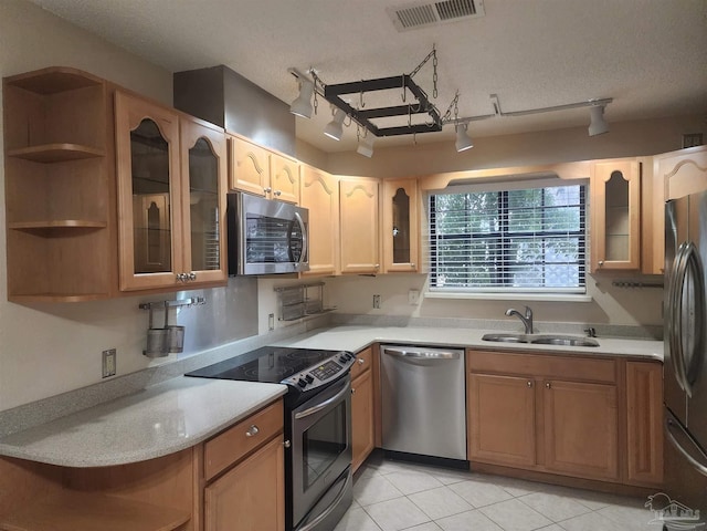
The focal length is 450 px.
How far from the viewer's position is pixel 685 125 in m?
3.18

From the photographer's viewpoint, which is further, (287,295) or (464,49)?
(287,295)

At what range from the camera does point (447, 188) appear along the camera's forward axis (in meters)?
3.82

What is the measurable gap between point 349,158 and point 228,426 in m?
2.94

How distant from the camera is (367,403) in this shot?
3.18 metres

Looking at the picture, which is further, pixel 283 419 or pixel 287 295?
pixel 287 295

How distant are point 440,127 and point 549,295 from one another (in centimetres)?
175

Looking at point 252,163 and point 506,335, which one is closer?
point 252,163

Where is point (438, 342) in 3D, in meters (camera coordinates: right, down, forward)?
(0.60, 0.55, 3.20)

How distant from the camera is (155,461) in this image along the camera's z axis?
1587 millimetres

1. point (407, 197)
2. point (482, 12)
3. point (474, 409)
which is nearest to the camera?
point (482, 12)

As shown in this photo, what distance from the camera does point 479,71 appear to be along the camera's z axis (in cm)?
242

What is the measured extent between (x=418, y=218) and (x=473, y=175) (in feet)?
1.80

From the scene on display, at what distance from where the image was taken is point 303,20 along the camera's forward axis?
1894 mm

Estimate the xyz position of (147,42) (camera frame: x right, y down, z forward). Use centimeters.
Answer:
(-94, -102, 206)

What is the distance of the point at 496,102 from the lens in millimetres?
2854

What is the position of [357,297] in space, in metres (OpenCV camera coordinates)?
(0.04, 0.29, 4.12)

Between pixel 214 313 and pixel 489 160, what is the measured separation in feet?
8.18

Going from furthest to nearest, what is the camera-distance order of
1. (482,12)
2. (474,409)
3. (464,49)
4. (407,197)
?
(407,197)
(474,409)
(464,49)
(482,12)

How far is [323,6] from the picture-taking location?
1.79 m

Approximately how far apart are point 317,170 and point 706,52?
2245mm

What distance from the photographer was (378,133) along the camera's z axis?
8.71 feet

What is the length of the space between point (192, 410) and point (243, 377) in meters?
0.46
